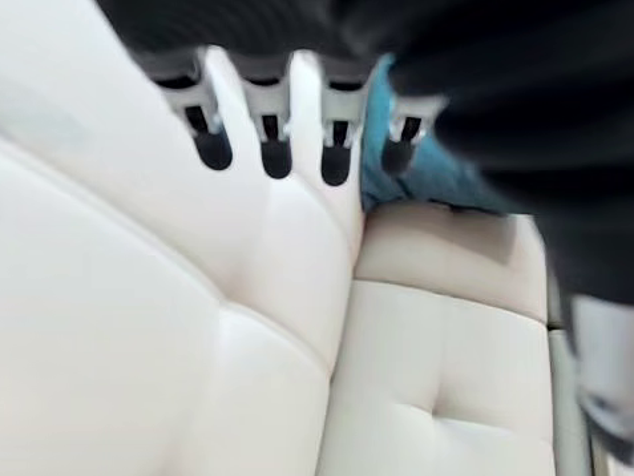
What is the true 3D distance from the spot at (49, 85) to the spot at (452, 121)? Answer in a sentence.

Between the spot at (49, 85) and the spot at (452, 121), the distance is 0.279 meters.

What distance separates the spot at (208, 452) from the camera? Answer in a sentence.

The z-distance from the camera to the spot at (208, 452) is 0.365 meters.

Is the spot at (452, 121) in excess of 0.06 meters from the lens? (yes/no)

yes

The spot at (208, 452) and the spot at (249, 242): distance? Answer in a sentence.

The direct distance between the spot at (208, 452) and the spot at (249, 242) works out to 0.203 meters.

What's the straight distance from the spot at (530, 205) over to the spot at (315, 387)? Answer in a sentence.

Going straight from the spot at (530, 205) to the spot at (315, 387) covers 0.529 meters.

Depth-wise, which is further back, the spot at (501, 258) or the spot at (49, 85)? Answer in a sentence.

Of the two, the spot at (501, 258) and the spot at (49, 85), the farther is the spot at (501, 258).

What distance separates the spot at (530, 205) from the camera? Answer in a sentence.

From the lens, the spot at (530, 205) is about 0.083 meters away.

